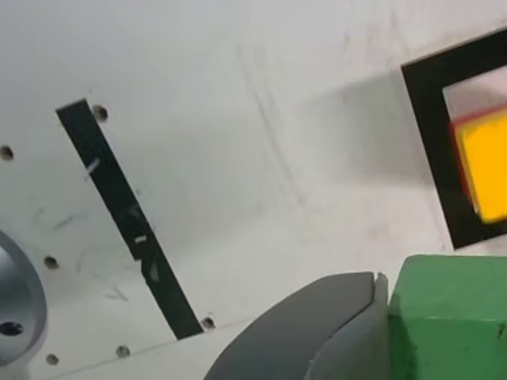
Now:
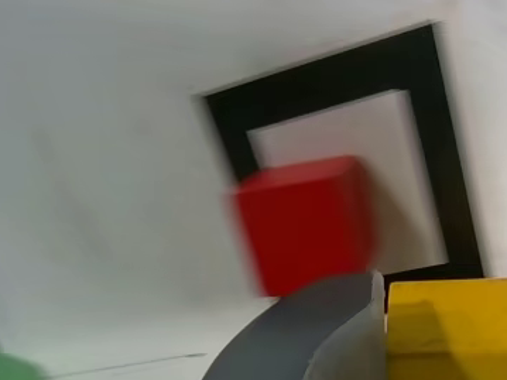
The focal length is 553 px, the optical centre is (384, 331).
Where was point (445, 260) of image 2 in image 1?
out of view
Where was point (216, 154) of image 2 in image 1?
[409, 110]
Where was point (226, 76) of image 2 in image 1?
[424, 49]
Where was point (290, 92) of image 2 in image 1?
[472, 57]
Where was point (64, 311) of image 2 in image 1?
[257, 259]
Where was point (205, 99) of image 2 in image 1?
[401, 68]
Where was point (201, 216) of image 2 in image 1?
[391, 162]
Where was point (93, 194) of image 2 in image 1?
[301, 151]
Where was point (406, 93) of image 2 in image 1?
out of view
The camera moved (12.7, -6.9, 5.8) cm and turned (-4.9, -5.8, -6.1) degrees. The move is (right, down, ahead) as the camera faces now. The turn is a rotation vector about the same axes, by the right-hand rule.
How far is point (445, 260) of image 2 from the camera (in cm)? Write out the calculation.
In image 1: out of view, so can't triangulate
Depth by eye ≈ 23.2 cm
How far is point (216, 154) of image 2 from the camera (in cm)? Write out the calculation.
In image 1: (409, 110)
Lens distortion: small
Corrected for the turn = (409, 110) rotated by (4.9, 5.8, 6.1) degrees = (495, 57)
Disparity in x = 495 - 216 = 279 px
Pixels from centre = 495 - 384 = 111 px
Depth = (focal length · move right - pixels from centre · move ahead) / disparity = (553 · 12.7 - 111 · 5.8) / 279 = (7023.1 - 643.8) / 279 = 6379.3 / 279 = 22.9 cm
